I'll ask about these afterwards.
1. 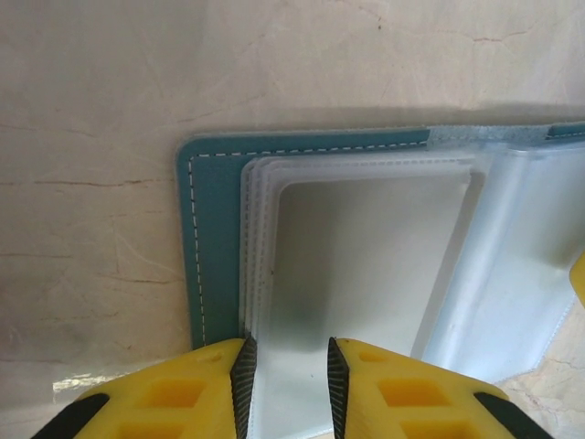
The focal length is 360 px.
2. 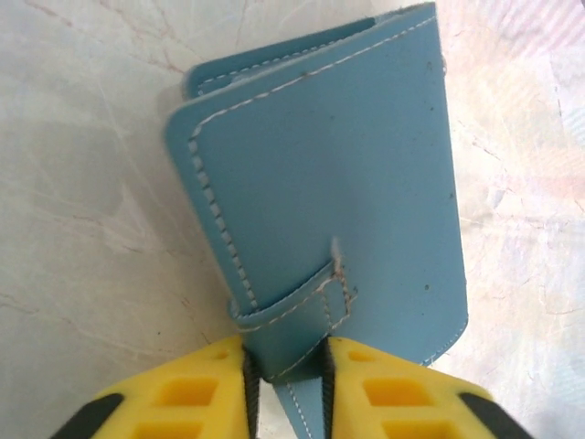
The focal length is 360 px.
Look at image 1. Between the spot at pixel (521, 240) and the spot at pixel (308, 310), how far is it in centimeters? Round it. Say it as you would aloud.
seven centimetres
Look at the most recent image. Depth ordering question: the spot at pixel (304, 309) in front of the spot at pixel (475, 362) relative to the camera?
yes
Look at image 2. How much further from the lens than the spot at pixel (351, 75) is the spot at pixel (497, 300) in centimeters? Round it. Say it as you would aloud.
nine centimetres
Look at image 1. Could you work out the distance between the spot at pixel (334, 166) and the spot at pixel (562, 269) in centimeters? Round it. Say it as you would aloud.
eleven centimetres
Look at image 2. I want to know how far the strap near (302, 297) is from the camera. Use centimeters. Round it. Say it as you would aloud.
eight centimetres
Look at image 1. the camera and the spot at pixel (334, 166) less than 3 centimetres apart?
no
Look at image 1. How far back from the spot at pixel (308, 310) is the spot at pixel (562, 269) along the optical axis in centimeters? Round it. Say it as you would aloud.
four centimetres
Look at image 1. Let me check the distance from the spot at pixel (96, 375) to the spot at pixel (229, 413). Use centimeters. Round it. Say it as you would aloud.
four centimetres
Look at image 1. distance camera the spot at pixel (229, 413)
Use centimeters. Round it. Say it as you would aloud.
seven centimetres
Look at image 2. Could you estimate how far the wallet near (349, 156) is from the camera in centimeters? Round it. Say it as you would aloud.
eight centimetres
